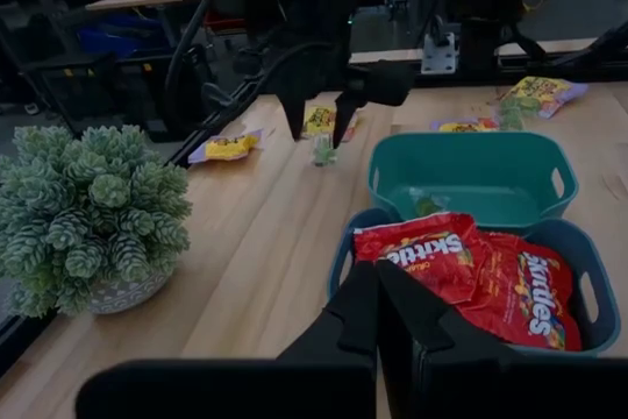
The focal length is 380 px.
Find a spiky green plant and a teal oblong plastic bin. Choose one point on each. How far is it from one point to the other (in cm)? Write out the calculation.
Spiky green plant: pixel (77, 227), depth ≈ 23.2 cm
Teal oblong plastic bin: pixel (487, 169), depth ≈ 35.1 cm
Difference in the image plane ≈ 30.7 cm
Depth difference = 35.1 − 23.2 = 11.9 cm
Total distance = √(difference in the image plane² + depth difference²) = √(30.7² + 11.9²) = 32.9 cm
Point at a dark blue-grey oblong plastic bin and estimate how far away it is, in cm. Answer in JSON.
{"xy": [552, 233], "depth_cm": 24.9}
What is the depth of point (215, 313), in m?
0.297
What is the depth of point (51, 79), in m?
2.443
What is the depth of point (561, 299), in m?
0.218
